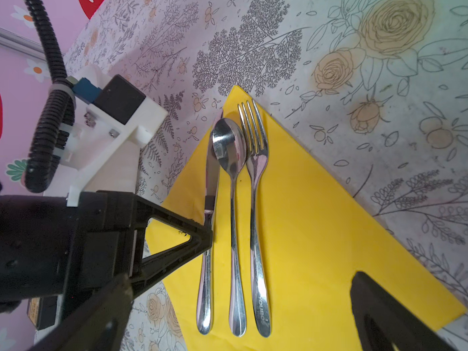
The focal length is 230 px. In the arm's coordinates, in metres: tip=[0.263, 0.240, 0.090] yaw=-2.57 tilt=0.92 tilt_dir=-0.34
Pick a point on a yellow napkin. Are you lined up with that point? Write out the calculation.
Yellow napkin: at (323, 240)
Going straight down, the gripper lands at: (308, 257)
Offset right in the image ≈ 0.011 m
Offset up in the image ≈ 0.010 m
Image right, in the arm's axes = (cos(yaw), sin(yaw)) = (cos(-2.57), sin(-2.57)) = (-0.841, -0.541)
Image up, in the arm's axes = (-sin(yaw), cos(yaw)) = (0.541, -0.841)
Move = offset right · image right + offset up · image up = 0.011 · (-0.841, -0.541) + 0.010 · (0.541, -0.841) = (-0.004, -0.014) m
New position = tip + move = (0.263, 0.240) + (-0.004, -0.014) = (0.259, 0.226) m
Length of the move = √((-0.004)² + (-0.014)²) = 0.015 m
Lined up (within 0.02 m)? 0.015 < 0.02, so yes
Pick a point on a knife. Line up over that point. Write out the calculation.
Knife: at (212, 170)
Going straight down, the gripper lands at: (308, 257)
Offset right in the image ≈ -0.089 m
Offset up in the image ≈ 0.065 m
Image right, in the arm's axes = (cos(yaw), sin(yaw)) = (cos(-2.57), sin(-2.57)) = (-0.841, -0.541)
Image up, in the arm's axes = (-sin(yaw), cos(yaw)) = (0.541, -0.841)
Move = offset right · image right + offset up · image up = -0.089 · (-0.841, -0.541) + 0.065 · (0.541, -0.841) = (0.110, -0.007) m
New position = tip + move = (0.263, 0.240) + (0.110, -0.007) = (0.373, 0.233) m
Length of the move = √(0.110² + (-0.007)²) = 0.110 m
Already lined up (within 0.02 m)? 0.110 ≥ 0.02, so no
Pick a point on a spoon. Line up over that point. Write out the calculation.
Spoon: at (228, 138)
Going straight down, the gripper lands at: (308, 257)
Offset right in the image ≈ -0.054 m
Offset up in the image ≈ 0.084 m
Image right, in the arm's axes = (cos(yaw), sin(yaw)) = (cos(-2.57), sin(-2.57)) = (-0.841, -0.541)
Image up, in the arm's axes = (-sin(yaw), cos(yaw)) = (0.541, -0.841)
Move = offset right · image right + offset up · image up = -0.054 · (-0.841, -0.541) + 0.084 · (0.541, -0.841) = (0.091, -0.041) m
New position = tip + move = (0.263, 0.240) + (0.091, -0.041) = (0.354, 0.199) m
Length of the move = √(0.091² + (-0.041)²) = 0.100 m
Already lined up (within 0.02 m)? 0.100 ≥ 0.02, so no
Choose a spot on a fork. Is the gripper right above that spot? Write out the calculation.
Fork: at (254, 133)
Going straight down, the gripper lands at: (308, 257)
Offset right in the image ≈ -0.037 m
Offset up in the image ≈ 0.088 m
Image right, in the arm's axes = (cos(yaw), sin(yaw)) = (cos(-2.57), sin(-2.57)) = (-0.841, -0.541)
Image up, in the arm's axes = (-sin(yaw), cos(yaw)) = (0.541, -0.841)
Move = offset right · image right + offset up · image up = -0.037 · (-0.841, -0.541) + 0.088 · (0.541, -0.841) = (0.079, -0.054) m
New position = tip + move = (0.263, 0.240) + (0.079, -0.054) = (0.342, 0.186) m
Length of the move = √(0.079² + (-0.054)²) = 0.096 m
Lined up (within 0.02 m)? 0.096 ≥ 0.02, so no
